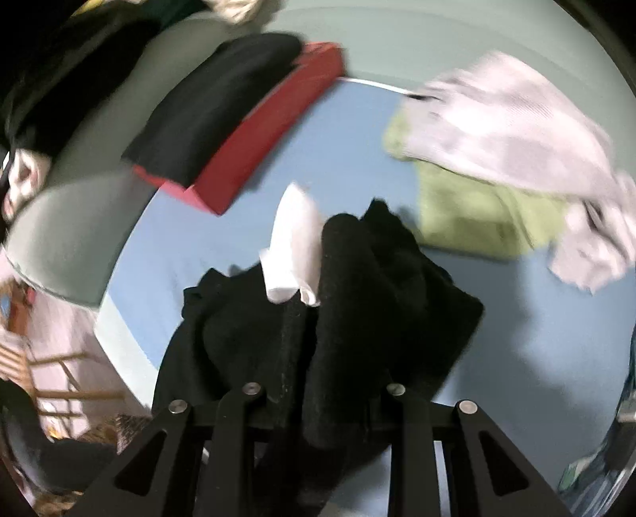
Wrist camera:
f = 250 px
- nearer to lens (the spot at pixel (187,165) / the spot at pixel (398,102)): The spot at pixel (187,165)
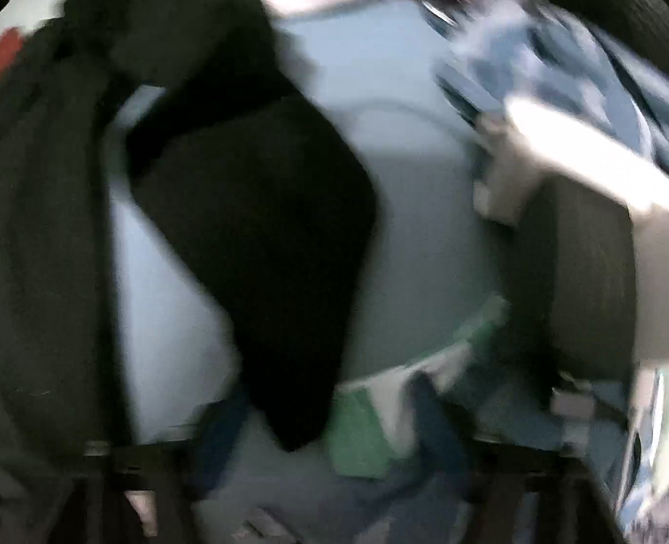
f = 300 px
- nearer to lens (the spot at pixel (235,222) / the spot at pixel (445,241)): The spot at pixel (235,222)
